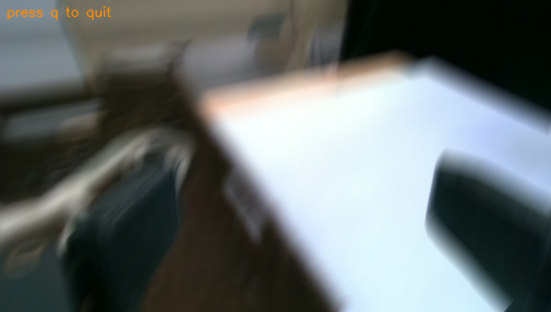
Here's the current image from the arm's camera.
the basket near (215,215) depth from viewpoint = 12.1 inches
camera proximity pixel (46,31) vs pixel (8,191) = Pixel (8,191)
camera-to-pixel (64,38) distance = 43.3 inches
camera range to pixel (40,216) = 8.9 inches
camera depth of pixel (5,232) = 8.2 inches
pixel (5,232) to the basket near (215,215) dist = 6.6 inches
